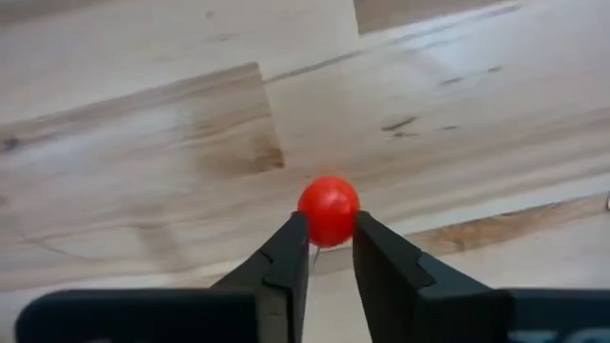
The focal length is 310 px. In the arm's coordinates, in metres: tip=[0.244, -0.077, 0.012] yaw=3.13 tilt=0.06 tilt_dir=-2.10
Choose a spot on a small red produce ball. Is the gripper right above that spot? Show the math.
Small red produce ball: pixel (329, 203)
Spot straight below the gripper: (335, 228)
Error right in the image ≈ -0.002 m
Error up in the image ≈ 0.009 m
Image right, in the arm's axes = (cos(yaw), sin(yaw)) = (cos(3.13), sin(3.13)) = (-1.000, 0.012)
Image up, in the arm's axes = (-sin(yaw), cos(yaw)) = (-0.012, -1.000)
Move = error right × image right + error up × image up = -0.002 × (-1.000, 0.012) + 0.009 × (-0.012, -1.000) = (0.002, -0.009) m
Goal = tip + move = (0.244, -0.077) + (0.002, -0.009) = (0.246, -0.086) m
Length of the move = √(0.002² + (-0.009)²) = 0.009 m
Lined up (within 0.02 m)? 0.009 < 0.02, so yes
